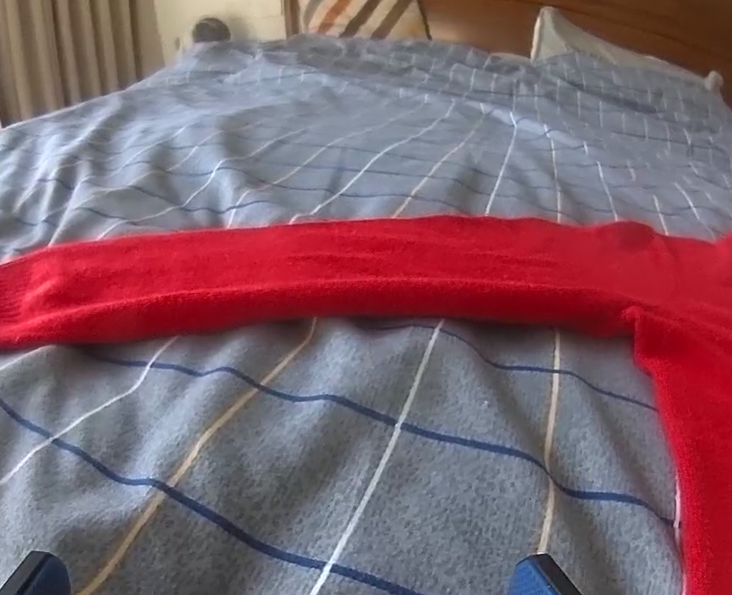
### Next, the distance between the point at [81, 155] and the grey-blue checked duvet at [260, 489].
Roughly 41.3 cm in a straight line.

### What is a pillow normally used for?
Resting your head on

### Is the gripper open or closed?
Open

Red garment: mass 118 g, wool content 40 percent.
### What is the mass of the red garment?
118 g

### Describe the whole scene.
A red knitted garment lies on a bed with one sleeve stretched out across a grey-blue cover patterned with crossing lines. Behind it are pillows, a wooden headboard and a curtain. Two gripper tips show at the bottom edge of the view.

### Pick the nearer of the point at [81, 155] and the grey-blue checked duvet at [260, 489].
The nearer one is the grey-blue checked duvet at [260, 489].

